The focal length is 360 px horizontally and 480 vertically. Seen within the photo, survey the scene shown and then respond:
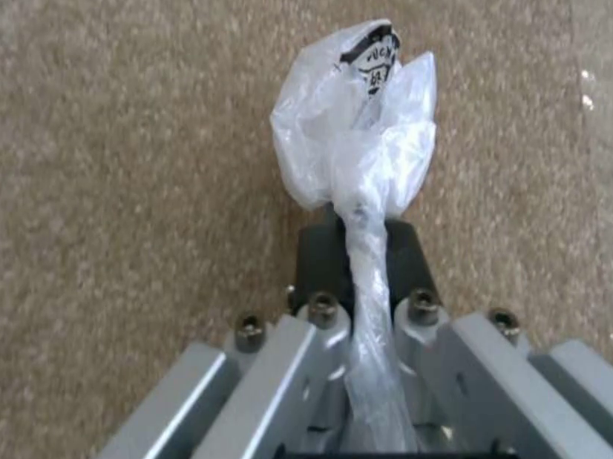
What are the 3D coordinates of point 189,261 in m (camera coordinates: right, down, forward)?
(-0.044, 0.009, 0.138)

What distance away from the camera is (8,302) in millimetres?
125

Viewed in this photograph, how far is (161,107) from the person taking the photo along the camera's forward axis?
0.482 ft

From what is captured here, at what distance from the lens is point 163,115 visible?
0.146 m

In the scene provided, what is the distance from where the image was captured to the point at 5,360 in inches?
4.77

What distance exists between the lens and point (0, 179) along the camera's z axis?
0.131m

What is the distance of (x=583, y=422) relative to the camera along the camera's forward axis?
60 millimetres

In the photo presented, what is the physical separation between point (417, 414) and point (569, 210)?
0.119m

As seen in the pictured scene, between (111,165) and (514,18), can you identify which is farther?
(514,18)

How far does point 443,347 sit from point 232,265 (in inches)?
3.27

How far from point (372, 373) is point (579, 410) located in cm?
4.6

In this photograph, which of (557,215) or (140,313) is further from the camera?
(557,215)

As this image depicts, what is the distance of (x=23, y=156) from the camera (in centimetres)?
13.3

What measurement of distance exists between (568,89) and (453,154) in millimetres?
70

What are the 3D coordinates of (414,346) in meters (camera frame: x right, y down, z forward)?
(0.028, 0.023, 0.094)

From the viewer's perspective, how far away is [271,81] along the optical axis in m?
0.157

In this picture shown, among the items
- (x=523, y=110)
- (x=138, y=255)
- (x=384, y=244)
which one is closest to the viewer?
(x=384, y=244)

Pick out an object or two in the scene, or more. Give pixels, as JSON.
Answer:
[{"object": "wad", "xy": [353, 129]}]
